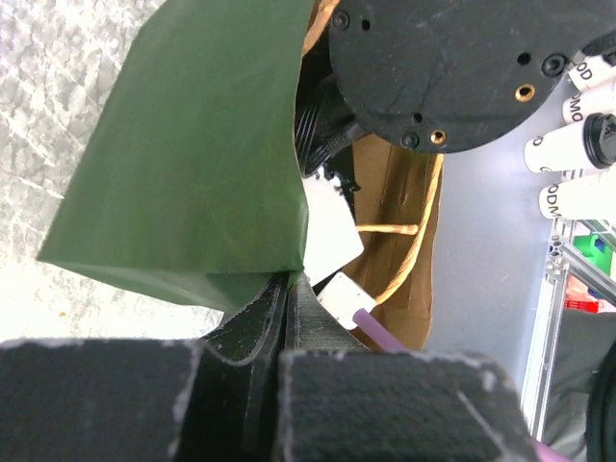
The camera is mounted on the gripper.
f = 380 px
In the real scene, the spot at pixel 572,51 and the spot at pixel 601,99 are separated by 82.9 cm, point to point.
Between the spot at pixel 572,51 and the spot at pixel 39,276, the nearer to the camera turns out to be the spot at pixel 572,51.
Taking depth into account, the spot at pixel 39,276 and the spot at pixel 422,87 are 34.1 cm apart.
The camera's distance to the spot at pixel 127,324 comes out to 34.6 cm.
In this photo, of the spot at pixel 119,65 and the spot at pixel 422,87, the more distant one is the spot at pixel 119,65.
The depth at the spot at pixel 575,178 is 66.4 cm.
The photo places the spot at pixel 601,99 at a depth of 70.9 cm.
